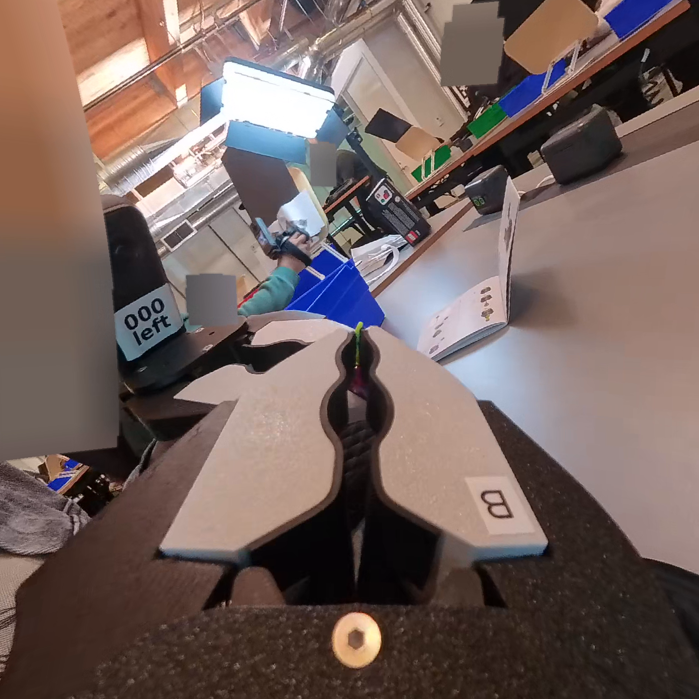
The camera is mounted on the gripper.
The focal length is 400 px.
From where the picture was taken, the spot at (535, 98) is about 204.1 cm away.
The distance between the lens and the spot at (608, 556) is 6.1 cm.
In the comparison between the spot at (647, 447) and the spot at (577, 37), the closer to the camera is the spot at (647, 447).
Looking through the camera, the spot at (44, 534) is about 21.0 cm away.
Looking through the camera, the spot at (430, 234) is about 86.0 cm away.
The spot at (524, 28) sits 172.8 cm from the camera.
